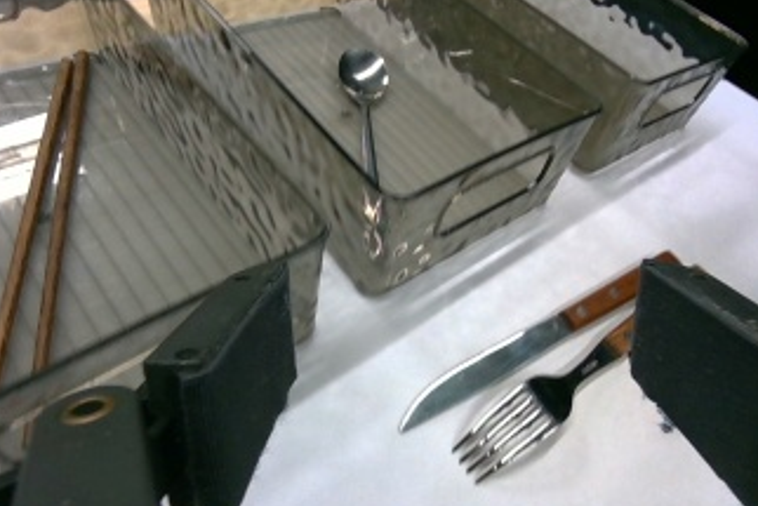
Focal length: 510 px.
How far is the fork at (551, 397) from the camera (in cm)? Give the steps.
True size ≈ 2.1 cm
Edges: (537, 377), (566, 417)
Size in pixels = √((566 − 537)² + (417 − 377)²) = 49 px
Depth = focal length × true size ÷ size in pixels = 510 × 2.1 ÷ 49 = 21.9 cm
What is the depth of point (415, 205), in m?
0.216
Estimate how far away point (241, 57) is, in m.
0.258
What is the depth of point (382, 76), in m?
0.358
